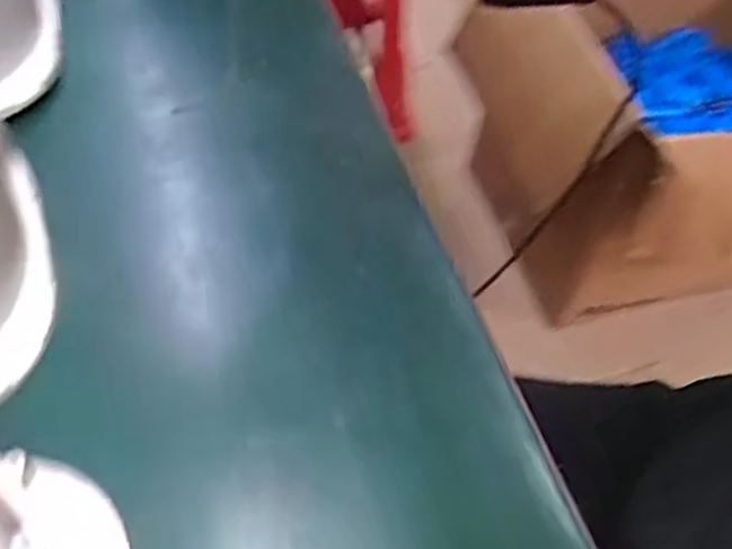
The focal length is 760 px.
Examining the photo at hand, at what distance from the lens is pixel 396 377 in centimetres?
35.5

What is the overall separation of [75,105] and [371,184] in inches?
5.49

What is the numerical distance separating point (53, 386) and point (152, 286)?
5.8cm

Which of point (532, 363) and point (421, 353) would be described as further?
point (532, 363)

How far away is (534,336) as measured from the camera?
1.173m

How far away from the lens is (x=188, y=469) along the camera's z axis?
34.0cm

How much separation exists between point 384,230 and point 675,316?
3.208ft

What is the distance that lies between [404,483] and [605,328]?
34.90 inches

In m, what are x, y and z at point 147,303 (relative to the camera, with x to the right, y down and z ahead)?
(-0.088, 0.012, 0.306)

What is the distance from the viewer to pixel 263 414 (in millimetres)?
344

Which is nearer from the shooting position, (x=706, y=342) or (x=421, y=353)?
(x=421, y=353)

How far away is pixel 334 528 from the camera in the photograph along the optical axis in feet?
1.183

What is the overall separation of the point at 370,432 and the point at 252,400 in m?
0.059

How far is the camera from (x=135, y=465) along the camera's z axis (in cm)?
33.1

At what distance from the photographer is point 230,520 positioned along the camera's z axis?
1.144 ft

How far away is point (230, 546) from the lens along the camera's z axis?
0.350 meters

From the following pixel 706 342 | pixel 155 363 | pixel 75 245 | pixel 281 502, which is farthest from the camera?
pixel 706 342

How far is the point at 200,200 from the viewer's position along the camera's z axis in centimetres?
29.5

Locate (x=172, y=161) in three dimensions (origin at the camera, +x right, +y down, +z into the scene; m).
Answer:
(-0.079, -0.046, 0.306)

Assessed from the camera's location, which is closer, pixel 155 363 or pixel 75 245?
pixel 75 245

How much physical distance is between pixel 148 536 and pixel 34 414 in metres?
0.076

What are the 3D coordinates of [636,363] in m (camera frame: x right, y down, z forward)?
(0.414, 0.136, 1.171)

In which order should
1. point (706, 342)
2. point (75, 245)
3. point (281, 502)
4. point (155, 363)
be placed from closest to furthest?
point (75, 245), point (155, 363), point (281, 502), point (706, 342)
